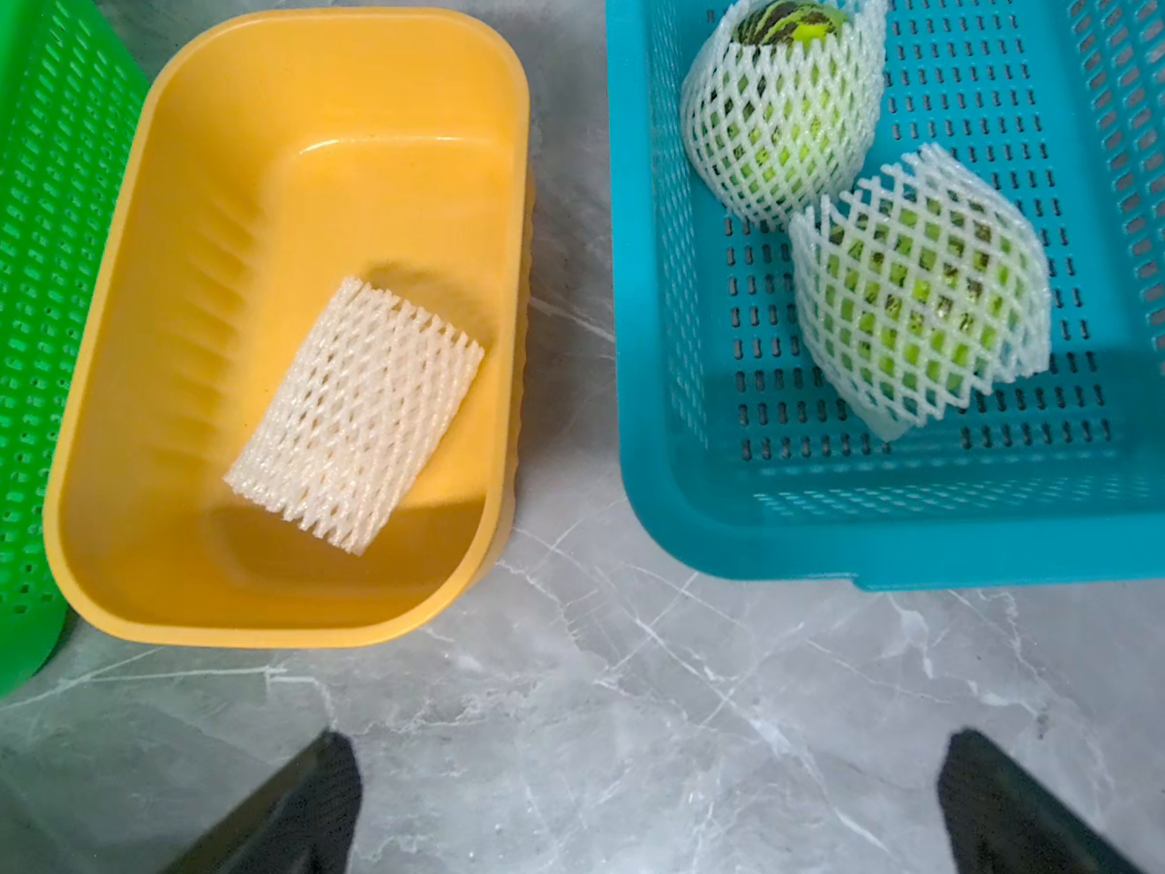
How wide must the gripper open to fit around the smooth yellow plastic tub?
Around 16.3 centimetres.
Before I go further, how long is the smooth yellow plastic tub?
Around 24.9 centimetres.
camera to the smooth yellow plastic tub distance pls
Around 31.0 centimetres.
